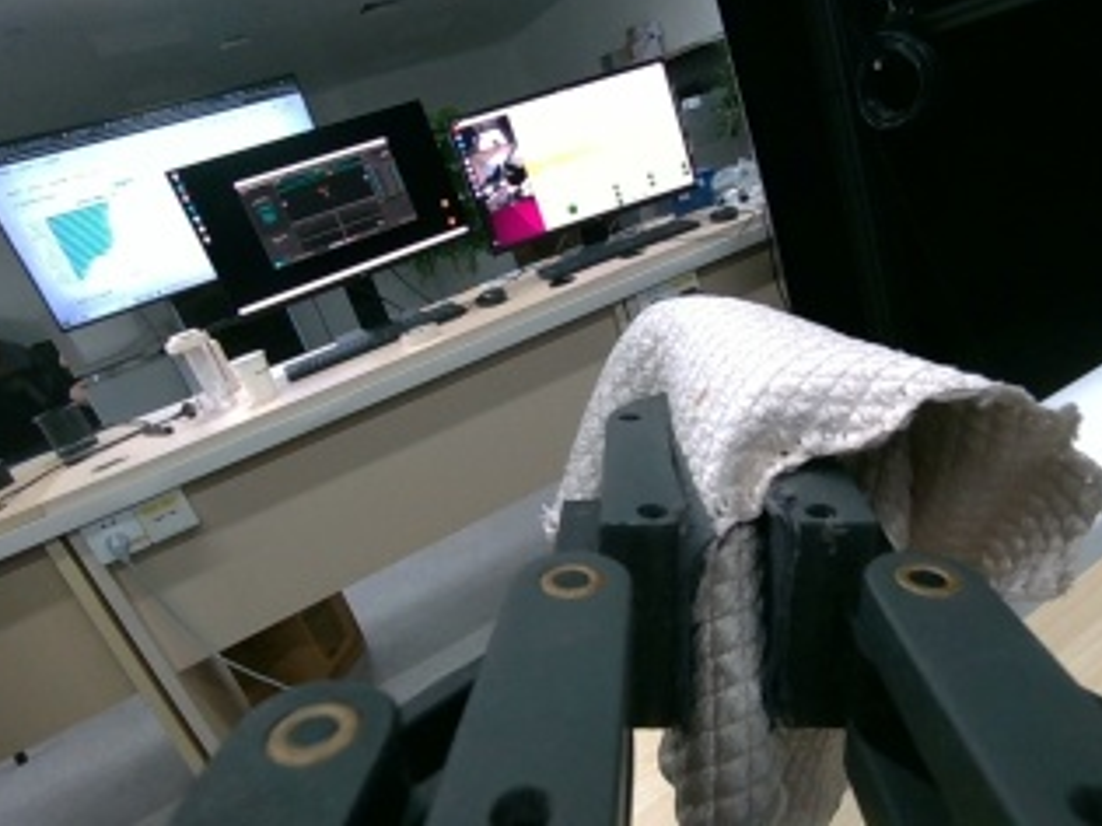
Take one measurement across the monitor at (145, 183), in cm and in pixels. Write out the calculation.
Actual size ≈ 86.2 cm
Opposite edges: (129, 116), (171, 293)
Size in the image = √((171 − 129)² + (293 − 116)²) = 182 px
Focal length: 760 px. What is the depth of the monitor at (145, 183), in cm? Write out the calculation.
Distance = focal length × actual size ÷ size in the image = 760 × 86.2 ÷ 182 = 360.0 cm
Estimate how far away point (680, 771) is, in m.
0.087
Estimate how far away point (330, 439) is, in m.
1.547
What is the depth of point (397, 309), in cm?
214.1
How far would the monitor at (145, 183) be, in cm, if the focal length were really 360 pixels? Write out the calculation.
Distance = focal length × actual size ÷ size in the image = 360 × 86.2 ÷ 182 = 170.5 cm
